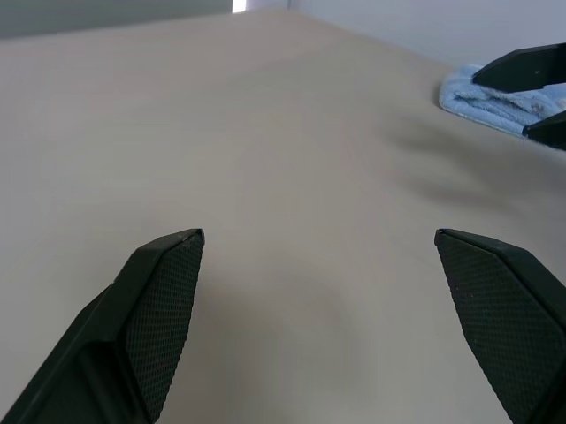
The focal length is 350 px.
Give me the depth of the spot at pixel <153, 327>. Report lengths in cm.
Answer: 6.8 centimetres
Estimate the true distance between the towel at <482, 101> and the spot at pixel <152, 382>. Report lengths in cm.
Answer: 49.5 centimetres
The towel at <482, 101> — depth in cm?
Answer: 43.8 centimetres
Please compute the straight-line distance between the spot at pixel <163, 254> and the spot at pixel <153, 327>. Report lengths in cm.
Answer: 1.5 centimetres
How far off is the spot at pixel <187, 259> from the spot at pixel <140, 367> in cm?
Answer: 3.1 centimetres
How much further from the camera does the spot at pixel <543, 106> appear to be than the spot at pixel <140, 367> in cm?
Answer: 34.1 centimetres
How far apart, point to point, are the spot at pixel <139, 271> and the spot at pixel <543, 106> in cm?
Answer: 49.1 centimetres
